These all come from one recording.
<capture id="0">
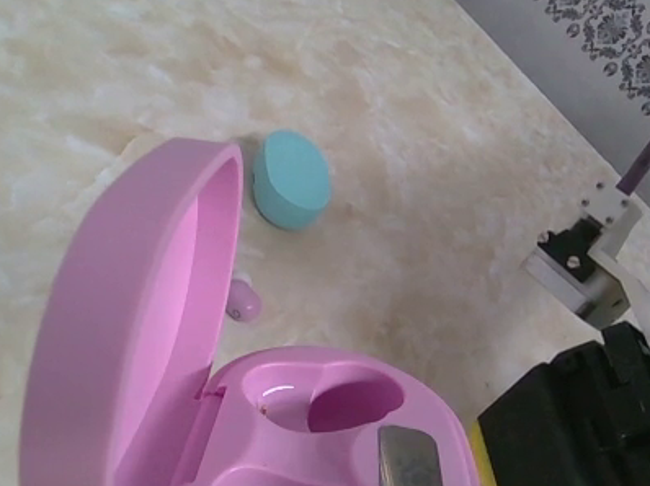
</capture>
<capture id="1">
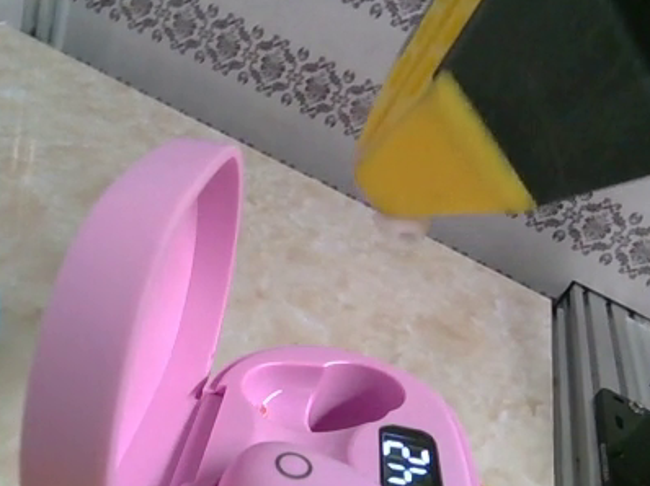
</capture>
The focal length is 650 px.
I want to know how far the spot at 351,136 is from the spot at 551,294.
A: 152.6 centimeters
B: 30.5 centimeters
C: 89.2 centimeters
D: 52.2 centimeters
B
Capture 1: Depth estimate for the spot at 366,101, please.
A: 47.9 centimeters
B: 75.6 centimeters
B
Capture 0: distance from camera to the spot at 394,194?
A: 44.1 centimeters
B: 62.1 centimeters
A
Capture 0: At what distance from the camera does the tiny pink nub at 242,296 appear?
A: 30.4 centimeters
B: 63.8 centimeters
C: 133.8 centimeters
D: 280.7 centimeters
A
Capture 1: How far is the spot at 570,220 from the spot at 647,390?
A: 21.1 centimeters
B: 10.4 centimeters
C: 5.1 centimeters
A
